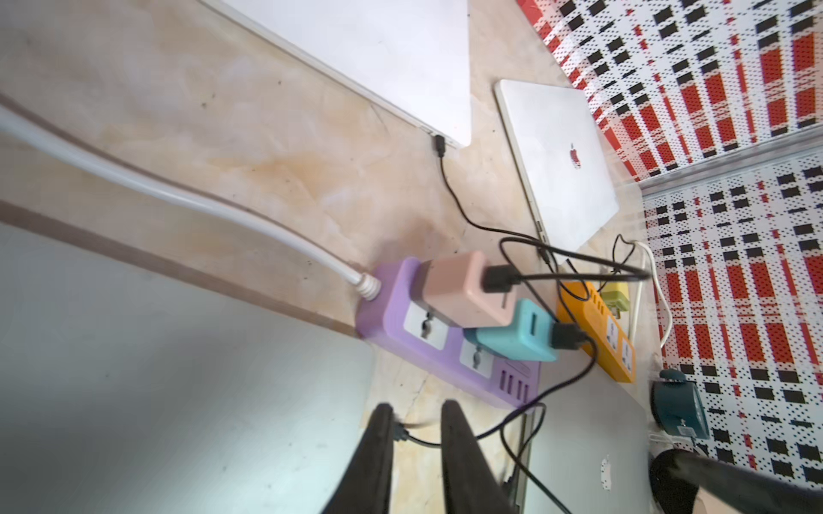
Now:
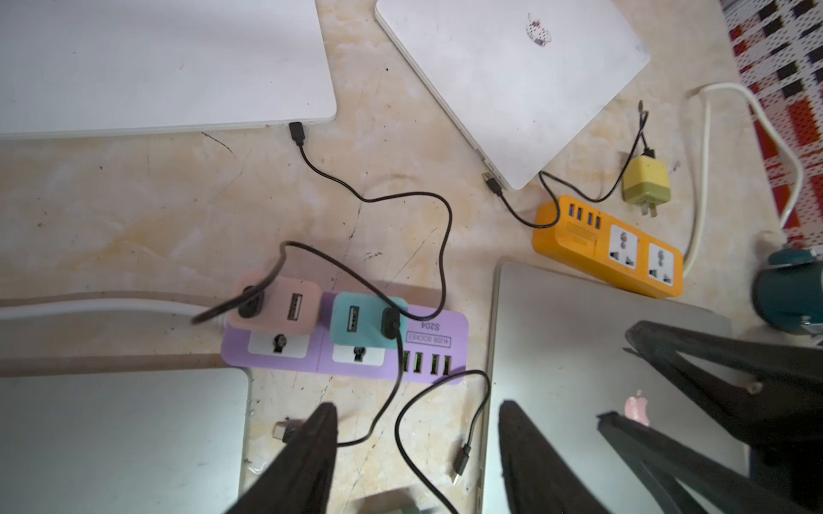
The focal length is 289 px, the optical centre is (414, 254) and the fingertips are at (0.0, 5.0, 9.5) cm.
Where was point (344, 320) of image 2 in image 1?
[527, 321]
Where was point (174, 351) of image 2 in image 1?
[301, 304]
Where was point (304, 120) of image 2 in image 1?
[448, 138]
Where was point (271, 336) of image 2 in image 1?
[422, 319]
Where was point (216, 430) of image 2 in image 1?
[339, 408]
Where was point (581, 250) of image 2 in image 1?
[594, 327]
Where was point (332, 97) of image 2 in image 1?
[469, 132]
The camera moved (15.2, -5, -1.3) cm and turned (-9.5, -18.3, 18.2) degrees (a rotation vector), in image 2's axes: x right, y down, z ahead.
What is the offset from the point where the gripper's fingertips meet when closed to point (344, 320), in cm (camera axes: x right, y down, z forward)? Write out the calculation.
Match in image 1: (527, 321)
Lens distortion: small
With the camera's turn undone = (527, 321) rotated by (9.5, 18.3, -18.2) degrees = (661, 219)
Parallax in x = 661 - 344 = 317 px
Pixels from centre = 661 - 414 = 247 px
Depth = (focal length * move right - pixels from centre * move ahead) / parallax = (289 * 15.2 - 247 * (-1.3)) / 317 = (4392.8 - (-321.1)) / 317 = 4713.9 / 317 = 14.9 cm
Right of the camera ~ -3.6 cm
Down from the camera ~ 3.2 cm
From the fingertips = (right, down, depth) - fingertips = (-3.6, 3.2, 14.9) - (0.0, 5.0, 9.5) = (-3.6, -1.8, 5.4) cm
Between the fingers? no
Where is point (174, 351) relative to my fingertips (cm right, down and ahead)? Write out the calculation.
Match in image 1: (301, 304)
Lens distortion: small
With the camera's turn undone = (301, 304) rotated by (9.5, 18.3, -18.2) degrees = (410, 271)
Parallax in x = 410 - 174 = 236 px
Pixels from centre = 410 - 414 = -4 px
Depth = (focal length * move right - pixels from centre * move ahead) / parallax = (289 * 15.2 - (-4) * (-1.3)) / 236 = (4392.8 - 5.2) / 236 = 4387.6 / 236 = 18.6 cm
Right of the camera ~ -15.5 cm
Down from the camera ~ 5.9 cm
From the fingertips = (right, down, depth) - fingertips = (-15.5, 5.9, 18.6) - (0.0, 5.0, 9.5) = (-15.5, 0.9, 9.1) cm
Between the fingers? no
